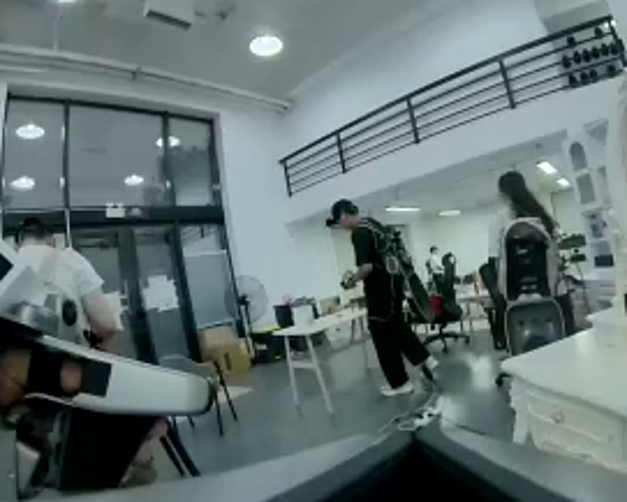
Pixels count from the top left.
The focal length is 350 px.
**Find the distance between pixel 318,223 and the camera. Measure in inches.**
264.9 inches.

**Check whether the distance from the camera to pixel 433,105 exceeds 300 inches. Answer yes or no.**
No.

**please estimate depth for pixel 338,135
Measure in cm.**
590.8 centimetres.

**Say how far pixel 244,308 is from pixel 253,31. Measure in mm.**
4346 millimetres.

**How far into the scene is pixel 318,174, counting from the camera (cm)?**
632.4 centimetres.

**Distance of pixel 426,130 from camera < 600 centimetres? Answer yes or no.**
Yes.

